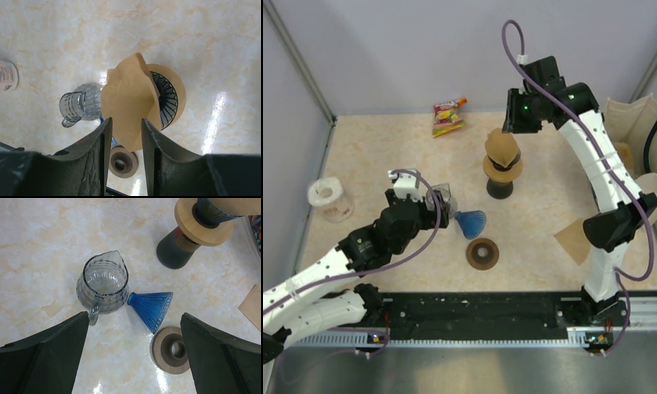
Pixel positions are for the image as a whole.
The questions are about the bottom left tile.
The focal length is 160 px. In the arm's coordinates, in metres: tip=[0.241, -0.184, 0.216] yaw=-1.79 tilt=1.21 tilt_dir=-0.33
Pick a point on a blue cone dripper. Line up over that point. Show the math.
Blue cone dripper: pixel (153, 307)
Where the gripper would land: (109, 335)
Offset right in the image ~ 0.075 m
Offset up in the image ~ 0.049 m
Image right, in the arm's axes = (cos(yaw), sin(yaw)) = (cos(-1.79), sin(-1.79)) = (-0.217, -0.976)
Image up, in the arm's axes = (-sin(yaw), cos(yaw)) = (0.976, -0.217)
Move = offset right * image right + offset up * image up = 0.075 * (-0.217, -0.976) + 0.049 * (0.976, -0.217) = (0.032, -0.084) m
Goal = tip + move = (0.241, -0.184) + (0.032, -0.084) = (0.273, -0.268) m
Distance to move = sqrt(0.032**2 + (-0.084)**2) = 0.090 m
Lined up already (within 0.02 m)? 0.090 >= 0.02, so no
